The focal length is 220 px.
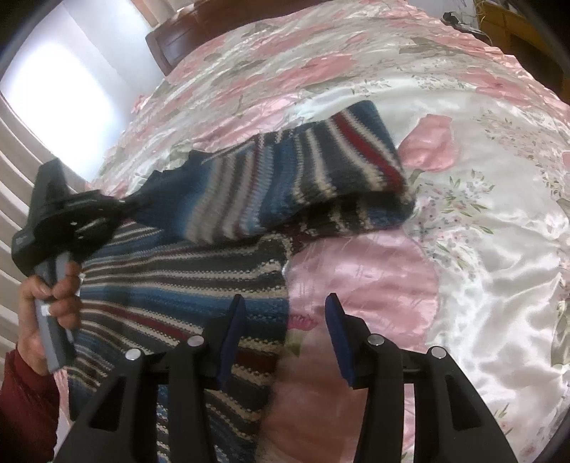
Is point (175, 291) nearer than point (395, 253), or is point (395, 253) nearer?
point (395, 253)

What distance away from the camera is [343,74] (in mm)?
295

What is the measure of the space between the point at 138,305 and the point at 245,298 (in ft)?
0.603

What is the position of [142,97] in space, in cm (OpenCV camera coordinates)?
(-125.1, -127.5, 128.3)

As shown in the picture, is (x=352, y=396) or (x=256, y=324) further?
(x=256, y=324)

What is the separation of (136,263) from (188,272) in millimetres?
149

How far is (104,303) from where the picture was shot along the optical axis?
10.81 inches

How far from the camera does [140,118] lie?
0.787 m

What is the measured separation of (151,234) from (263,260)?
253mm

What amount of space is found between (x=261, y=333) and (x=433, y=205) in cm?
16.1

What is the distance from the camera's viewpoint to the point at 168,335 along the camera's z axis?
0.193 m

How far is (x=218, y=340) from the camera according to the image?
0.260 feet

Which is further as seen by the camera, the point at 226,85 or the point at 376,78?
the point at 226,85

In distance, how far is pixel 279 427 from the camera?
0.109 m

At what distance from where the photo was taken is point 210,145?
360 mm

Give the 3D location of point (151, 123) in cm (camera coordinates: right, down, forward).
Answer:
(-54.8, -48.6, 67.2)

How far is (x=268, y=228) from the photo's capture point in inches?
7.11
